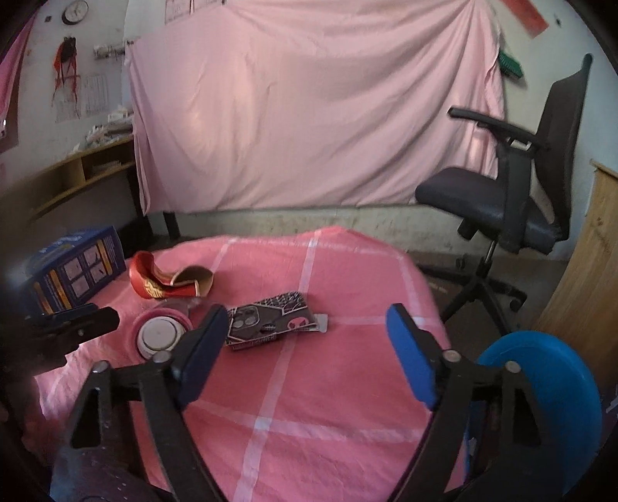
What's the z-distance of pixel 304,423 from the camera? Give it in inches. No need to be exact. Roughly 4 in from the viewpoint.
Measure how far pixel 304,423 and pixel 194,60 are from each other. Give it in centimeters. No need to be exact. I get 134 cm.
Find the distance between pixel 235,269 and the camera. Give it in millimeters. That's 242 mm.
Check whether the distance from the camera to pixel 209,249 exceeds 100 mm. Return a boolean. true
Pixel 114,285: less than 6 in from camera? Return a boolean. false
